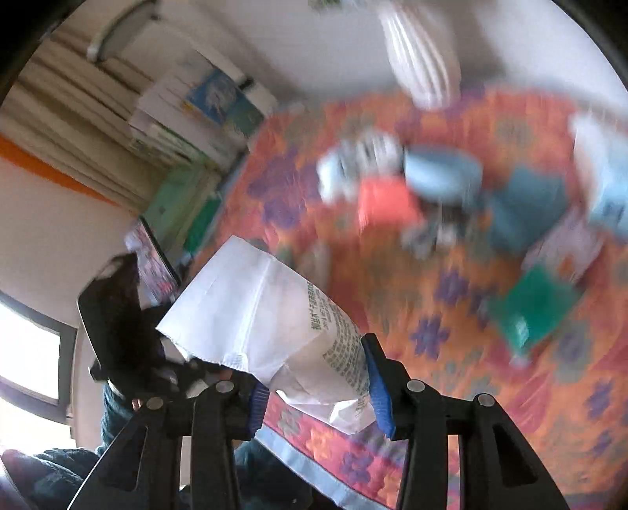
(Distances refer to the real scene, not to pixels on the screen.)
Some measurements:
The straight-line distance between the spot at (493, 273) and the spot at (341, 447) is 18 cm.
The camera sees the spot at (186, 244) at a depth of 47 cm.
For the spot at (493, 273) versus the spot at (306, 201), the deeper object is the spot at (306, 201).
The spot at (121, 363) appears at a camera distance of 14 cm.
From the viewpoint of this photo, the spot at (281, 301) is 9 cm away.
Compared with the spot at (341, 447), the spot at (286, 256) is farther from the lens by 11 cm.
